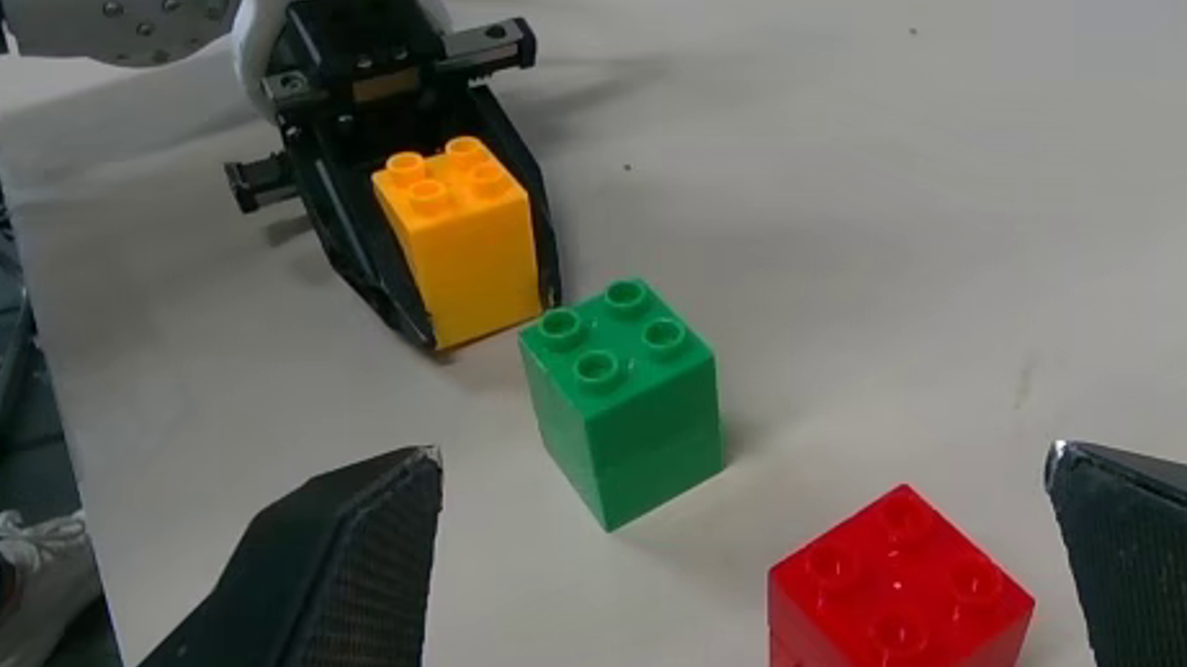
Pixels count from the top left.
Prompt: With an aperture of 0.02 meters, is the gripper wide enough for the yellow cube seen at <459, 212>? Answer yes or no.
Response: no

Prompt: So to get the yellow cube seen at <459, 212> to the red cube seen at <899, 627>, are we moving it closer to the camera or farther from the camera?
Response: closer

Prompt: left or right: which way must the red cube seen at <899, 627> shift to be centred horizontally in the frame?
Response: left

